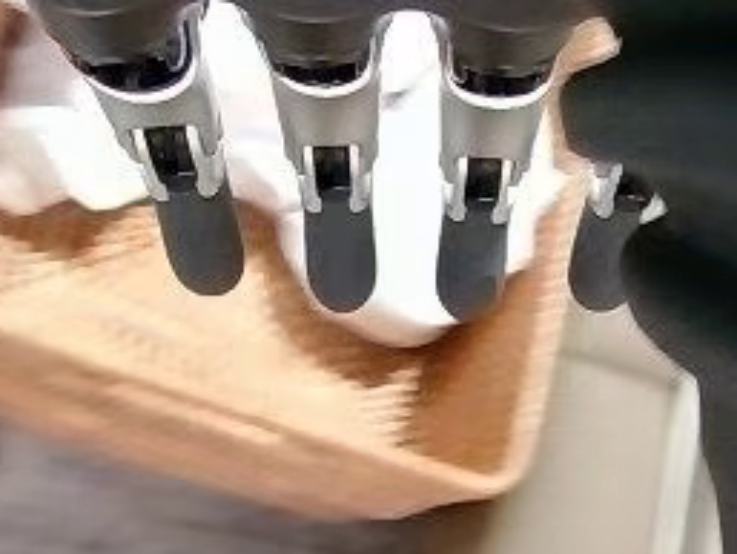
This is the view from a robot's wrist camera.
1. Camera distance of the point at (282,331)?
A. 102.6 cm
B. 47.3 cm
B
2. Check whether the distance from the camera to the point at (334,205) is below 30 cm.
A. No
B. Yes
B
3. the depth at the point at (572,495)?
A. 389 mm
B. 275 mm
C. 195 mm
A
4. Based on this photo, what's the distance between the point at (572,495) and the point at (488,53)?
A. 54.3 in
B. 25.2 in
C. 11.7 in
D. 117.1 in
C
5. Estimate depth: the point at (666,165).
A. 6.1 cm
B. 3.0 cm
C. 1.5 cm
A
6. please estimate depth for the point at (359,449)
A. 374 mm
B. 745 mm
A
